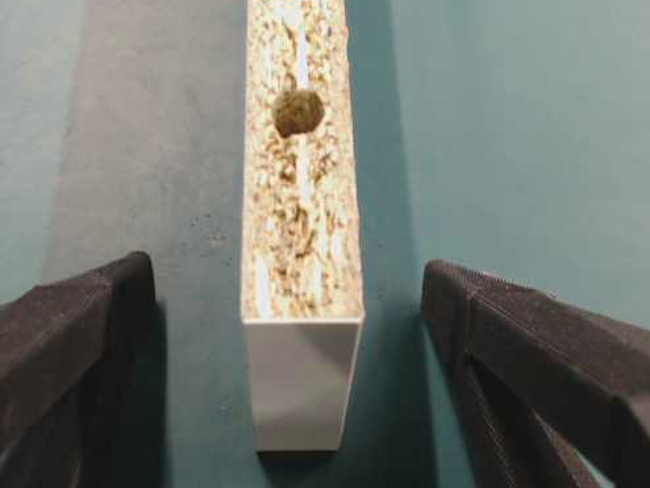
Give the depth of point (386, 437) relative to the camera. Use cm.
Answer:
15.5 cm
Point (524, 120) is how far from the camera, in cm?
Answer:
19.1 cm
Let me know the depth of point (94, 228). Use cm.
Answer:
17.3 cm
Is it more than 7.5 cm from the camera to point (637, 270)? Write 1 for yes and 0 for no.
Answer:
1
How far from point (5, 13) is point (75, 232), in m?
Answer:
0.066 m
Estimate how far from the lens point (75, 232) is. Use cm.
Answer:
17.2 cm
